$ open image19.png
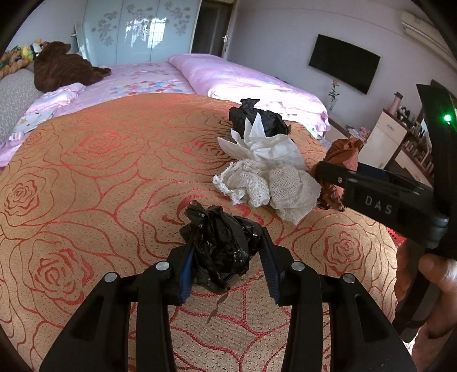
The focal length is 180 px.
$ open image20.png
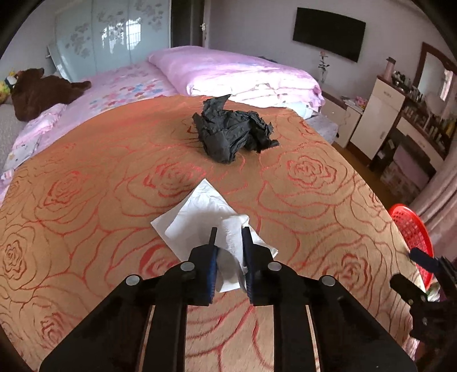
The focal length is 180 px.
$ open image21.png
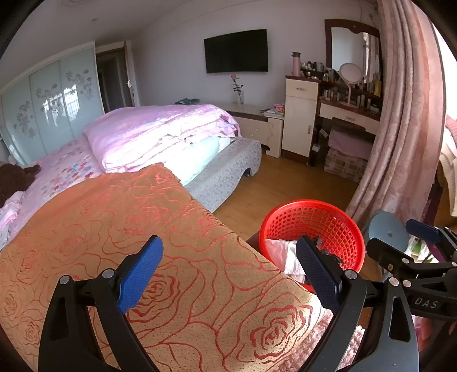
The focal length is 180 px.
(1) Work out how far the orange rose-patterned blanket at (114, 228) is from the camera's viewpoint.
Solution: approximately 249 millimeters
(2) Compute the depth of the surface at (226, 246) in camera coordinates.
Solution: approximately 228 millimeters
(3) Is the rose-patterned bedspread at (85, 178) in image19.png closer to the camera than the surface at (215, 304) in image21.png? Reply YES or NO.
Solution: YES
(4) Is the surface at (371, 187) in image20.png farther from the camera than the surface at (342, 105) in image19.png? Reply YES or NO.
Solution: NO
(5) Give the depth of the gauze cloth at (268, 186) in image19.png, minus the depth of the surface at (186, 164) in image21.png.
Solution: -763 millimeters
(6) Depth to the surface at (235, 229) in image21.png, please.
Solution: approximately 1025 millimeters
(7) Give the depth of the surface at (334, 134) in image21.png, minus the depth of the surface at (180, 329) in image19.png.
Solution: 1226 millimeters
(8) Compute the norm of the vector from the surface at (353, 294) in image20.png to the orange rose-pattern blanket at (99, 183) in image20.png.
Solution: approximately 282 millimeters
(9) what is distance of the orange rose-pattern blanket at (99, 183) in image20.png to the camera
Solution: approximately 160 millimeters
